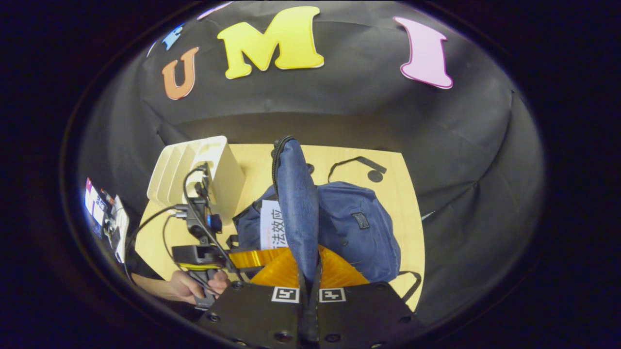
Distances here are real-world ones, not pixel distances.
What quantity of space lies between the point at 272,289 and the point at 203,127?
2.607 ft

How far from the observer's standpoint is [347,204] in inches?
15.96

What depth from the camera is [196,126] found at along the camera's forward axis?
1.881 feet

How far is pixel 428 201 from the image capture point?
661 millimetres

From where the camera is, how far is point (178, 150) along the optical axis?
0.425 m

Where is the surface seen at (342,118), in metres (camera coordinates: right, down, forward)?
(0.116, -0.260, 0.466)

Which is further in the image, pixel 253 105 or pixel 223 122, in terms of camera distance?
pixel 223 122

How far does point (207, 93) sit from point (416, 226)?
0.922m

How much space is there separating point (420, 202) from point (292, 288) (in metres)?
0.865

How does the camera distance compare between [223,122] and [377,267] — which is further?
[223,122]

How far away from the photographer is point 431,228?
0.721 metres

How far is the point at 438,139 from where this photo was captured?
1.367 feet

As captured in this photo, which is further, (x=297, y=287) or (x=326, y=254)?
(x=326, y=254)

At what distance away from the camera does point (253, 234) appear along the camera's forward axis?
40.0cm

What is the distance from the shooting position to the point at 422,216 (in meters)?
0.796

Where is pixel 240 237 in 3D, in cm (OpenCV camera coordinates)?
(-18.5, 15.2, 39.8)

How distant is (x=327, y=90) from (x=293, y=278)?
0.498 metres
